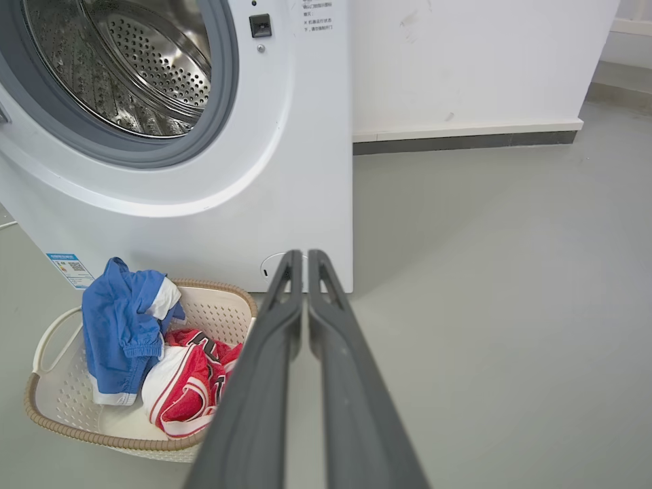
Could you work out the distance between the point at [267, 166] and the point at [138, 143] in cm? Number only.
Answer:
21.3
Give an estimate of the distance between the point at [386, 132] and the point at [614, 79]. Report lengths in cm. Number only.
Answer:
95.1
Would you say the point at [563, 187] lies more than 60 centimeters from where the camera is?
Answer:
yep
